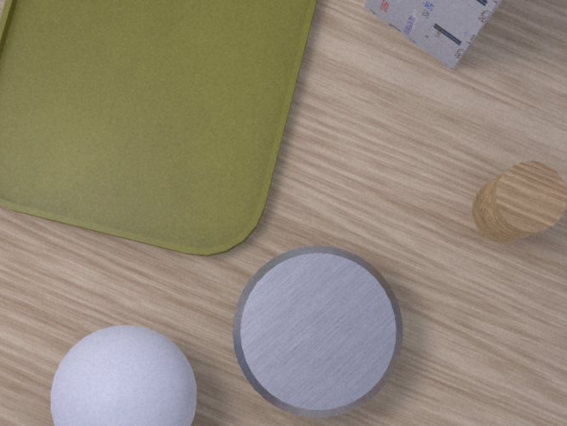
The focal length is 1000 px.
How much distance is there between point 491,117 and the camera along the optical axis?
54.1cm

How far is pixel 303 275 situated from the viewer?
1.623ft

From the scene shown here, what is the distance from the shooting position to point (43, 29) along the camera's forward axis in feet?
1.78

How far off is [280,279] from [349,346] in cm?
4.7

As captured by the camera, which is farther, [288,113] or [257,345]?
[288,113]

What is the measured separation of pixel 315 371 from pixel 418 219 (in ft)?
0.34

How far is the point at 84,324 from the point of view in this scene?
52.6cm

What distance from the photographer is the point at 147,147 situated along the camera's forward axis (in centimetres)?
53.4

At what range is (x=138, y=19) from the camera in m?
0.54

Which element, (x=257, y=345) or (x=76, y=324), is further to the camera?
(x=76, y=324)

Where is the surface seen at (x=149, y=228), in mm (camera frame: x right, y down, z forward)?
(-71, 8, 529)

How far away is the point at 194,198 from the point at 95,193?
2.05 inches

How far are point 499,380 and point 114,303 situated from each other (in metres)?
0.21

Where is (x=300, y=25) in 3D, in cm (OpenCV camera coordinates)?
(0.9, -10.2, 54.3)

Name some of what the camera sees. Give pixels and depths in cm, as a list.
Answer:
- ball (124,381): 45.5 cm
- can (317,331): 49.2 cm
- cylinder (520,202): 47.5 cm

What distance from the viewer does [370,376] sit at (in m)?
0.49

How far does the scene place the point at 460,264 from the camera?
1.743 ft
